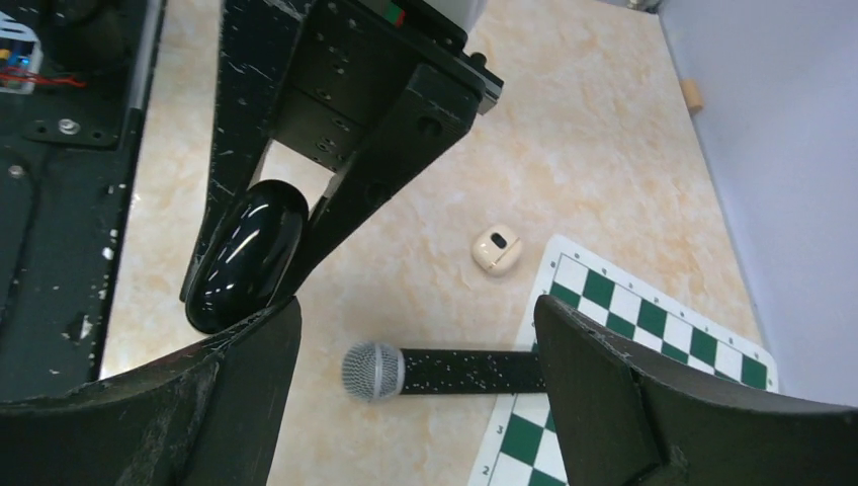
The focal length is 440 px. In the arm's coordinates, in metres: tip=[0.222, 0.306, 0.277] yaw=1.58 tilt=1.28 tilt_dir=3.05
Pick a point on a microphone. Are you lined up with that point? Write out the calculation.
Microphone: at (389, 372)
Where the gripper would land, going straight down: (328, 381)
Error right in the picture ≈ 0.043 m
Error up in the picture ≈ 0.004 m
Picture right, in the arm's axes = (cos(yaw), sin(yaw)) = (cos(1.58), sin(1.58)) = (-0.009, 1.000)
Picture up, in the arm's axes = (-sin(yaw), cos(yaw)) = (-1.000, -0.009)
Move = error right * picture right + error up * picture up = 0.043 * (-0.009, 1.000) + 0.004 * (-1.000, -0.009) = (-0.004, 0.043) m
Target = tip + move = (0.222, 0.306) + (-0.004, 0.043) = (0.218, 0.349) m
Distance to move = sqrt((-0.004)^2 + 0.043^2) = 0.043 m
Lined up (within 0.02 m)? 0.043 >= 0.02, so no
